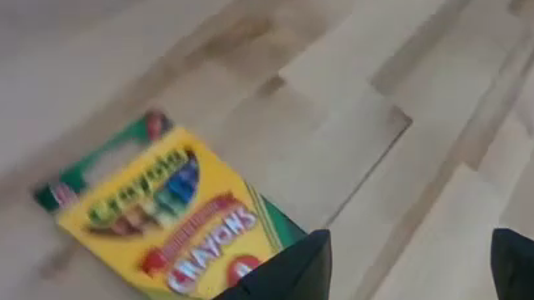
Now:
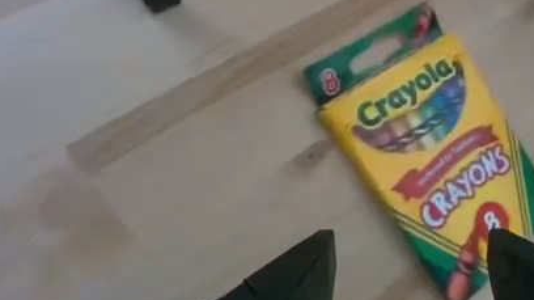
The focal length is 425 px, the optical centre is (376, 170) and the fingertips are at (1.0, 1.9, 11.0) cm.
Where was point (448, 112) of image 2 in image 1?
[183, 191]
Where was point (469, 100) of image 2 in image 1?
[203, 176]
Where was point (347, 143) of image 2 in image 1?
[84, 243]
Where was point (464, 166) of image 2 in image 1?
[208, 232]
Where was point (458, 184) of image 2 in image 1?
[204, 248]
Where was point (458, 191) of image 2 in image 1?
[205, 255]
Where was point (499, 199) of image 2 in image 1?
[249, 250]
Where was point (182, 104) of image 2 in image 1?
out of view
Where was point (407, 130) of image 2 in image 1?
[143, 217]
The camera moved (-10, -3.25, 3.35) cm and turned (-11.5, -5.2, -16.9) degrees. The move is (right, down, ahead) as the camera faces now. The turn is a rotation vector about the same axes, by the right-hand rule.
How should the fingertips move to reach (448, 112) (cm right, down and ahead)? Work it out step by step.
In image 1: (183, 191)
Lens distortion: small
Corrected for the turn = (183, 191) rotated by (11.5, 5.2, 16.9) degrees = (238, 56)
Parallax in x = 238 - 448 = -210 px
Pixels from centre = 238 - 376 = -138 px
Depth = (focal length × move right - pixels from centre × move ahead) / parallax = (425 × (-10) - (-138) × 3.35) / (-210) = (-4250 - (-462.3)) / (-210) = -3787.7 / (-210) = 18.0 cm
Right of the camera = (x - centre x) × depth / focal length = (448 - 376) × 18.0 / 425 = 3.0 cm
Down from the camera = (y - centre y) × depth / focal length = (112 - 170) × 18.0 / 425 = -2.5 cm
Offset = (right, down, depth) - fingertips = (3.0, -2.5, 18.0) - (1.0, 1.9, 11.0) = (2.0, -4.4, 7.0) cm
Between the fingers? no
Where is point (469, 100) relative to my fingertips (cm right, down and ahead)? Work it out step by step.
In image 1: (203, 176)
Lens distortion: small
Corrected for the turn = (203, 176) rotated by (11.5, 5.2, 16.9) degrees = (260, 47)
Parallax in x = 260 - 469 = -209 px
Pixels from centre = 260 - 376 = -116 px
Depth = (focal length × move right - pixels from centre × move ahead) / parallax = (425 × (-10) - (-116) × 3.35) / (-209) = (-4250 - (-388.6)) / (-209) = -3861.4 / (-209) = 18.5 cm
Right of the camera = (x - centre x) × depth / focal length = (469 - 376) × 18.5 / 425 = 4.0 cm
Down from the camera = (y - centre y) × depth / focal length = (100 - 170) × 18.5 / 425 = -3.0 cm
Offset = (right, down, depth) - fingertips = (4.0, -3.0, 18.5) - (1.0, 1.9, 11.0) = (3.0, -4.9, 7.5) cm
Between the fingers? no
